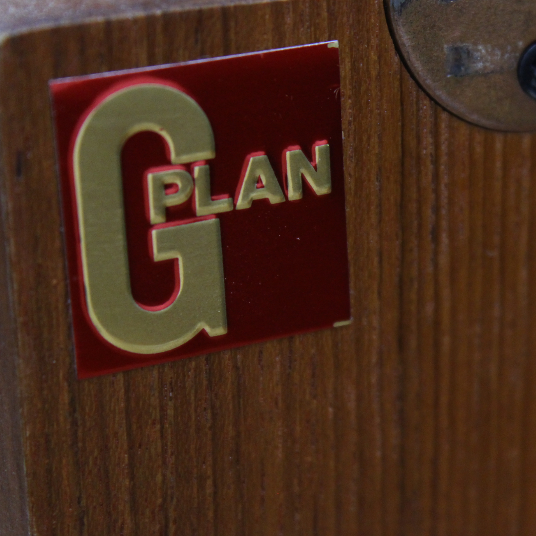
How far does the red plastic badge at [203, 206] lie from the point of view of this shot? 10 centimeters
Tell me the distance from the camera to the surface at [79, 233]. 10 centimeters
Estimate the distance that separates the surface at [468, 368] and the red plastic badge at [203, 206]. 4 centimeters
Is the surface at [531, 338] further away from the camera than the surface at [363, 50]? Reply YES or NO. YES
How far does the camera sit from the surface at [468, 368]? 12 centimeters
